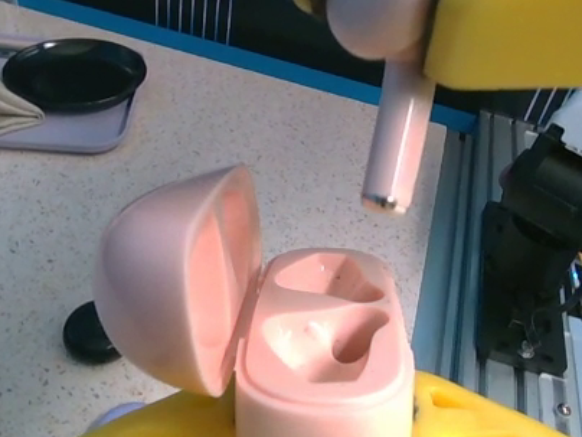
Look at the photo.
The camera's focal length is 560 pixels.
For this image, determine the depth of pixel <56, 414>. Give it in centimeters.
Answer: Pixel <56, 414> sits about 35.8 cm away.
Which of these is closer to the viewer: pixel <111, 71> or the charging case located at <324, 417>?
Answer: The charging case located at <324, 417>, by the look of it.
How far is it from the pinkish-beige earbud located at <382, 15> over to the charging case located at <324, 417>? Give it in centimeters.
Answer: They're about 4.0 cm apart.
